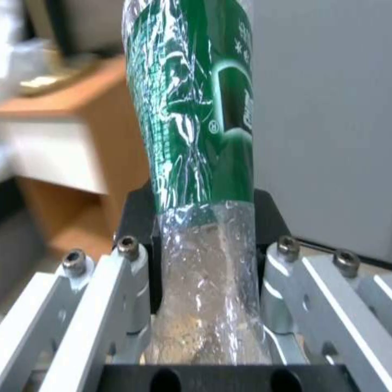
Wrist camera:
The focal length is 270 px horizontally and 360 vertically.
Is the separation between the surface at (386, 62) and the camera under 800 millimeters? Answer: yes
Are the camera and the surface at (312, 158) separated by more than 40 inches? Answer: no
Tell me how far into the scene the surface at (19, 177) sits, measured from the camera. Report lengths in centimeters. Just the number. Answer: 77.8
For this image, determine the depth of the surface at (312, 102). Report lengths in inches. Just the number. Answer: 24.1
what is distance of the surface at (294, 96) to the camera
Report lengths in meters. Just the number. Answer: 0.625
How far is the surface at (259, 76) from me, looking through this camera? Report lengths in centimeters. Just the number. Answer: 65.3
